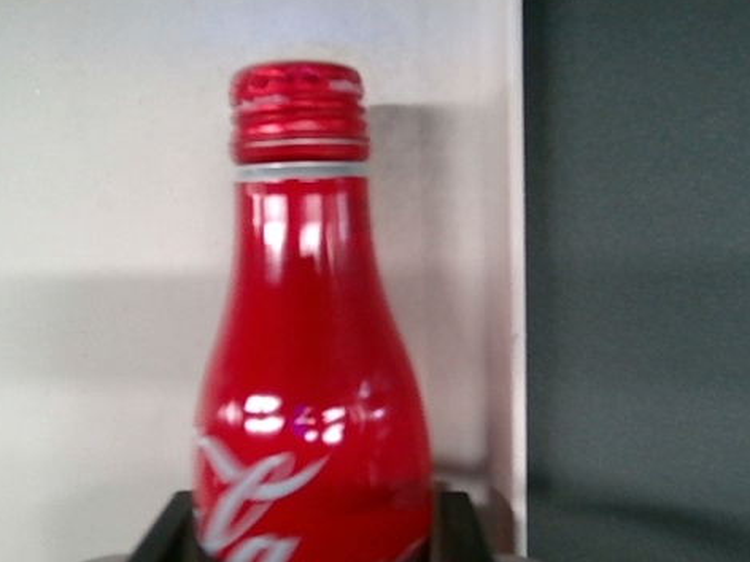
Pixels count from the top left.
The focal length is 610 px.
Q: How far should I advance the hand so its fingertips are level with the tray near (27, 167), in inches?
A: Roughly 1.7 inches
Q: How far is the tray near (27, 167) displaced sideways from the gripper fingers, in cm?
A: Left by 8.9 centimetres
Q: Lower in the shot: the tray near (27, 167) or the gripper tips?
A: The gripper tips
